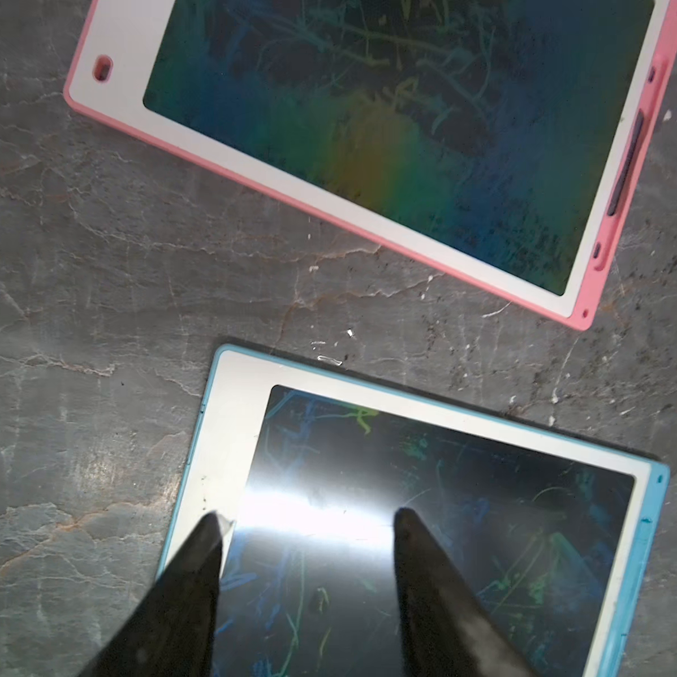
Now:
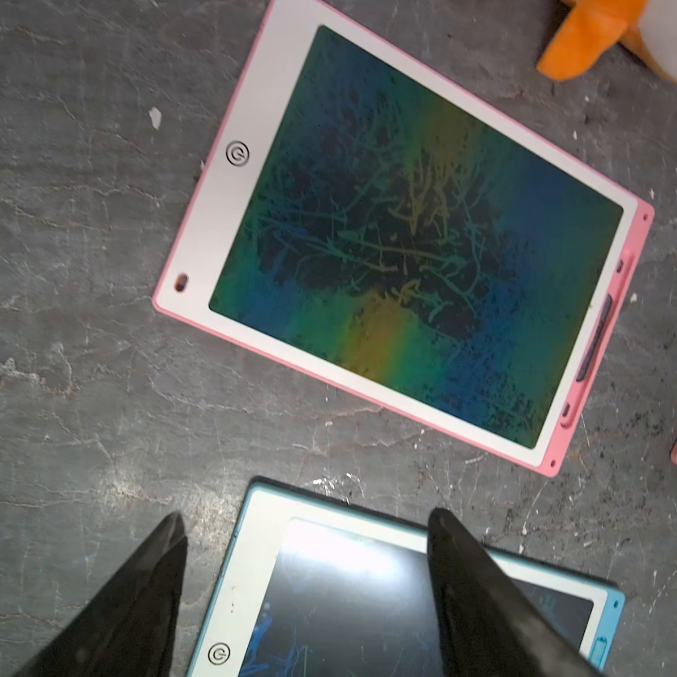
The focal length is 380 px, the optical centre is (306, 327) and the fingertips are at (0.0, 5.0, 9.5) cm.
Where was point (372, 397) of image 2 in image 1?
[368, 230]
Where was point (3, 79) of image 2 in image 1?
out of view
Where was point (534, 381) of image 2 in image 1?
[560, 212]
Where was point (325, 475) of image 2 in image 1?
[313, 335]
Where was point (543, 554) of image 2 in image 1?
[576, 426]
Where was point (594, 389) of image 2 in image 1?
[627, 227]
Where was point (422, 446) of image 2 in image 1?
[431, 296]
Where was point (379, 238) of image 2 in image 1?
[364, 21]
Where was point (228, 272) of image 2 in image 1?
[166, 58]
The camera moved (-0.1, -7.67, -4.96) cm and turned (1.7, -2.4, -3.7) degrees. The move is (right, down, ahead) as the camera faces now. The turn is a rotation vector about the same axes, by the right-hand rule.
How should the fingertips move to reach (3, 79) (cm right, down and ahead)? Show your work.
Match in image 1: out of view, so can't triangulate
Estimated depth ≈ 19.9 cm
Right of the camera ≈ -15.9 cm
Down from the camera ≈ -12.2 cm
From the fingertips = (right, down, depth) - fingertips = (-15.9, -12.2, 19.9) - (0.0, 5.0, 9.5) = (-15.9, -17.2, 10.4) cm
Would closing now pinch that exact spot? no
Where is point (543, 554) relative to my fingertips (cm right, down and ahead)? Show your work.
Match in image 1: (576, 426)
Lens distortion: small, but non-square pixels can throw off triangulation
Estimated depth ≈ 26.3 cm
Right of the camera ≈ 16.4 cm
Down from the camera ≈ 14.8 cm
From the fingertips = (right, down, depth) - fingertips = (16.4, 14.8, 26.3) - (0.0, 5.0, 9.5) = (16.4, 9.8, 16.8) cm
Would closing now pinch that exact spot? no
